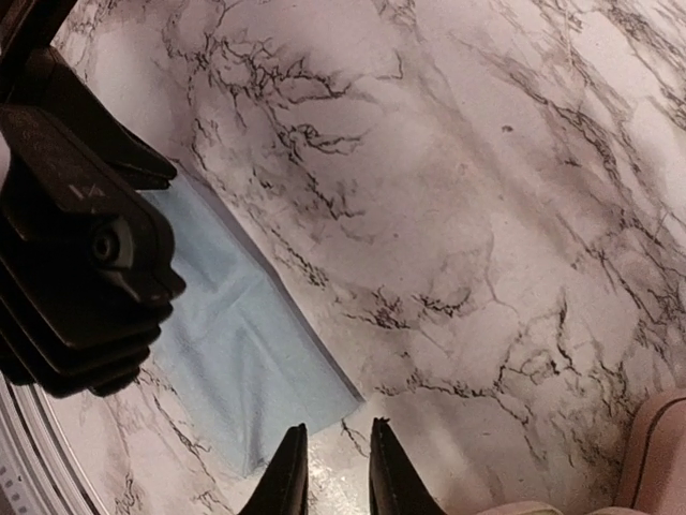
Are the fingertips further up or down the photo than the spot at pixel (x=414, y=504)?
The fingertips are further up in the photo.
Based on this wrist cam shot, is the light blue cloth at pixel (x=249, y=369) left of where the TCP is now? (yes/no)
Yes.
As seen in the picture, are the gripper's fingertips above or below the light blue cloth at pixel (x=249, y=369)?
The gripper's fingertips appear below the light blue cloth at pixel (x=249, y=369) in the picture.
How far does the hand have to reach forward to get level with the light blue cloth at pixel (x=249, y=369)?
Around 47 millimeters forward.
